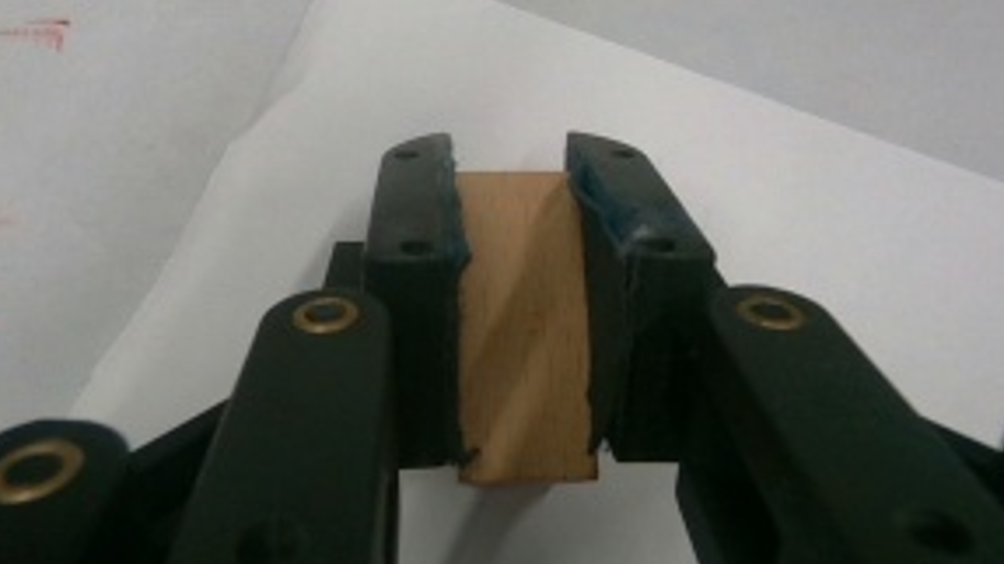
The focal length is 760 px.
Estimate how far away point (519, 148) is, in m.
0.12
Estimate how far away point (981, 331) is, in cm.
11.0
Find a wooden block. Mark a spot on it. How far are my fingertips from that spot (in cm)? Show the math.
Where the fingertips would meet: at (502, 219), depth ≈ 10.8 cm
Wooden block: at (522, 292), depth ≈ 9.3 cm
Ahead = object depth − fingertip depth = 9.3 − 10.8 = -1.5 cm
Right of the fingertips ≈ 0.2 cm
Down from the fingertips ≈ 0.9 cm
Distance = √(ahead² + right² + down²) = √((-1.5)² + 0.2² + 0.9²) = 1.8 cm
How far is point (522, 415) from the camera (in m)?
0.09
